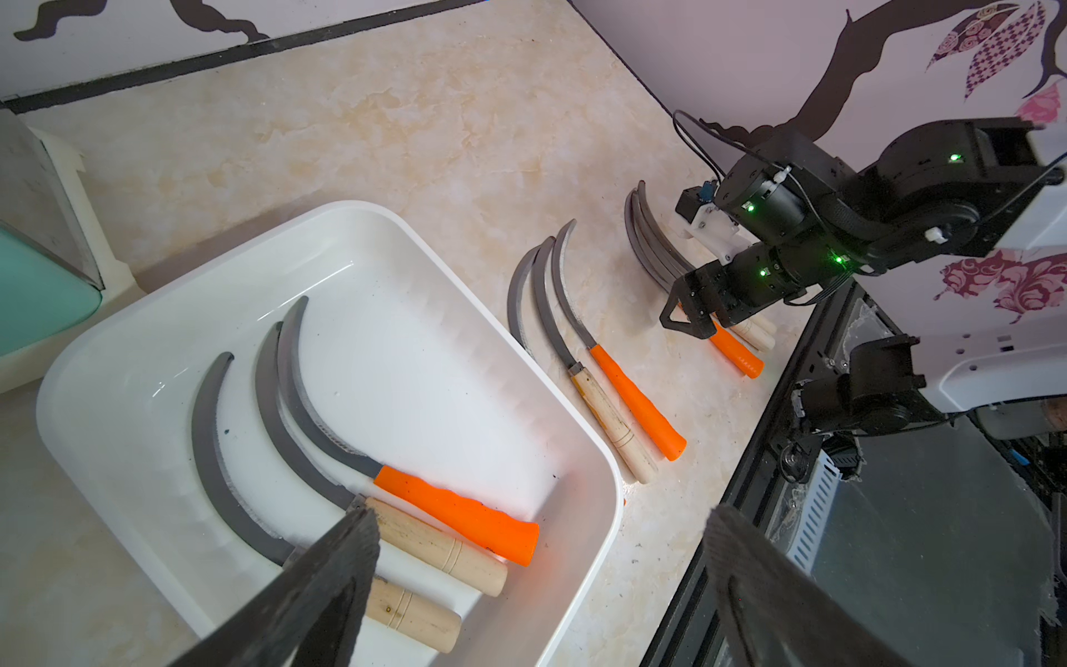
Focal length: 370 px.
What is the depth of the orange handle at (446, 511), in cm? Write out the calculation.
Actual size: about 14.3 cm
Opposite edges: (376, 484), (535, 546)
Apparent size = sqrt((535 - 376)^2 + (546 - 484)^2) = 171 px
Distance from the camera = focal length * actual size / apparent size = 370 * 14.3 / 171 = 30.9 cm
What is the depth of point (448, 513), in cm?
31.2
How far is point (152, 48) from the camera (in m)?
0.38
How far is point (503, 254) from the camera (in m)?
0.44
